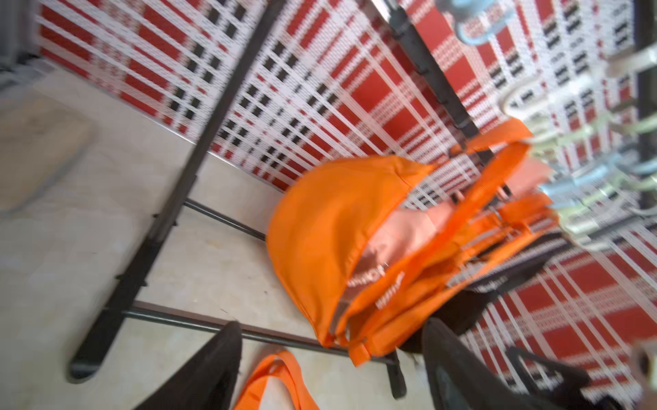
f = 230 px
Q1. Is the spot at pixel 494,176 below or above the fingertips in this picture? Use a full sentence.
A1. The spot at pixel 494,176 appears above the fingertips in the picture.

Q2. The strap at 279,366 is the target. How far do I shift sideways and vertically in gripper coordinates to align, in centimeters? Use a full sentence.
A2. To line the gripper up with the strap at 279,366 in its own frame, it should move 8.5 cm to the left and 30.3 cm down.

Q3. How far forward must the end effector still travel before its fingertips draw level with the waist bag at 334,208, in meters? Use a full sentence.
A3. The waist bag at 334,208 lies ahead of the gripper tips, along the gripper axis, by 0.247 m.

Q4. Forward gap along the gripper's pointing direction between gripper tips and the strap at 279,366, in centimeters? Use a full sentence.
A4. Projected onto the approach axis, the distance from the fingertips to the strap at 279,366 comes to 15.9 cm.

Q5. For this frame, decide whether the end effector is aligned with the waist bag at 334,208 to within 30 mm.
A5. no

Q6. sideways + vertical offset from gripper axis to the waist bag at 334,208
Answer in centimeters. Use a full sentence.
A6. To center the waist bag at 334,208 on the tool axis, the gripper moves 0.4 cm to the right and 7.8 cm down.

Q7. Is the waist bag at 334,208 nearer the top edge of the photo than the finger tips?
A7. Yes.

